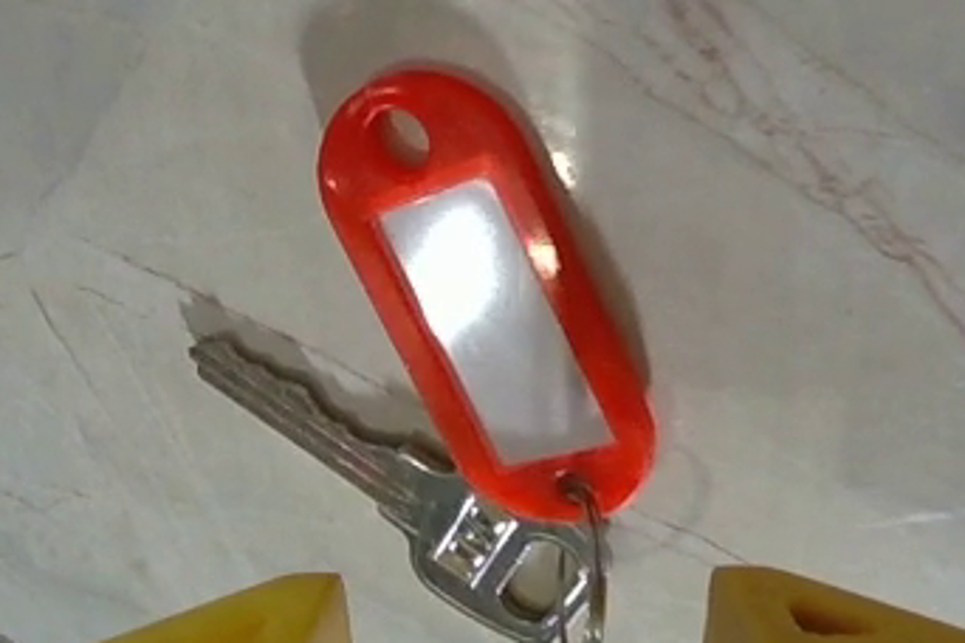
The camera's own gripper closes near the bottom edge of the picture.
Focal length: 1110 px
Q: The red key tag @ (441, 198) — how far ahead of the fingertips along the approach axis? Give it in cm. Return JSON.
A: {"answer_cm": 2.7}
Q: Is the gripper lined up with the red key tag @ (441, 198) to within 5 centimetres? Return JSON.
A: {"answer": true}
